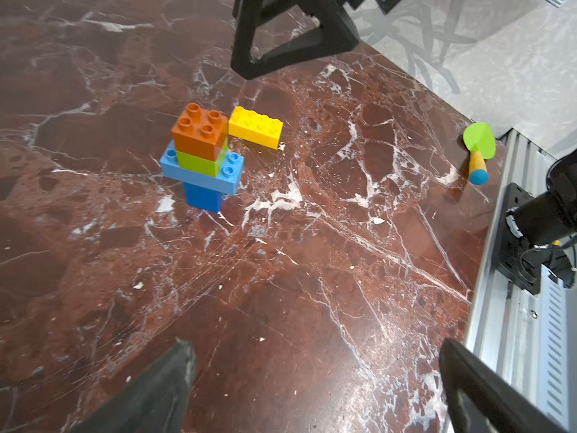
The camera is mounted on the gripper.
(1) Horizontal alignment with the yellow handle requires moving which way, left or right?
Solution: right
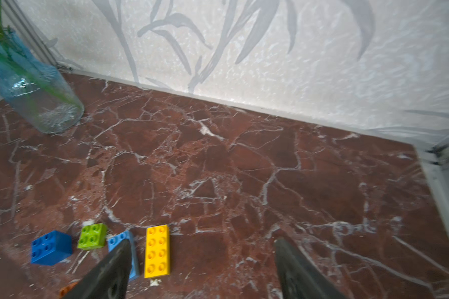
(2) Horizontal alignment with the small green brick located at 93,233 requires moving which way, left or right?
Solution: left
